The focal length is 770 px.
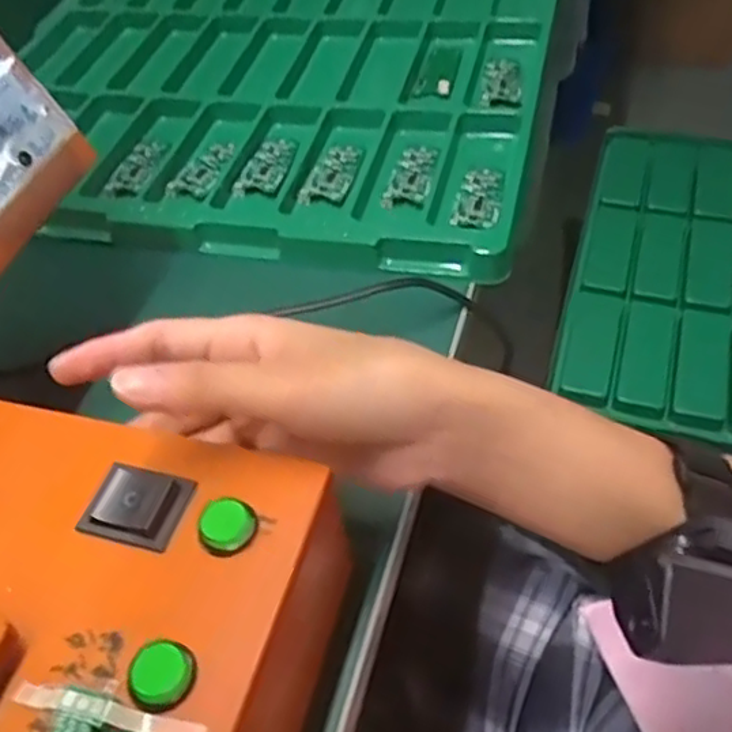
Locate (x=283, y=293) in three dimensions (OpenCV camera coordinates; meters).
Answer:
(-0.047, -0.041, 0.435)

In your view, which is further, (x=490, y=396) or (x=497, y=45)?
(x=497, y=45)

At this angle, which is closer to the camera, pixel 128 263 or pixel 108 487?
pixel 108 487

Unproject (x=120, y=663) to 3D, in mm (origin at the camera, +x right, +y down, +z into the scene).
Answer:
(-67, 81, 209)

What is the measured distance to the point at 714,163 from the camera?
0.77 m

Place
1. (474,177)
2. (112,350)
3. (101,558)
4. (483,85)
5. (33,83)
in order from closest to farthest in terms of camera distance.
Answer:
(101,558) → (112,350) → (33,83) → (474,177) → (483,85)

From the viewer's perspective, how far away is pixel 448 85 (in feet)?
1.64

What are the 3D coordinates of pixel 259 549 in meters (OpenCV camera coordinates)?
(-0.032, 0.054, 0.228)

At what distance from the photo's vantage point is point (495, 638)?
0.48m

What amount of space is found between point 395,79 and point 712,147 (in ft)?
1.21

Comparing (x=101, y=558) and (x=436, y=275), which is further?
(x=436, y=275)

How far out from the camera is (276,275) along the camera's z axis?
0.43 metres

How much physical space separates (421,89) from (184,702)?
16.69 inches

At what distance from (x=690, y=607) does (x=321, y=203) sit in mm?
292

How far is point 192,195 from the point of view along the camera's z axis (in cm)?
46.1

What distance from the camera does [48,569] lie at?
230 millimetres

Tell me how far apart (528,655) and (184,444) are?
30.8 centimetres

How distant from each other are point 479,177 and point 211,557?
11.57 inches

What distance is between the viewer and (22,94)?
30.8 cm

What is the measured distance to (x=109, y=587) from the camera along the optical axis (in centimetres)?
22.4

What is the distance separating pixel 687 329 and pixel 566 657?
0.31m

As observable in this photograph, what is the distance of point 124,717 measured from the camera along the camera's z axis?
0.20 m

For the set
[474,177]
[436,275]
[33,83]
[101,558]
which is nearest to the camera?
[101,558]
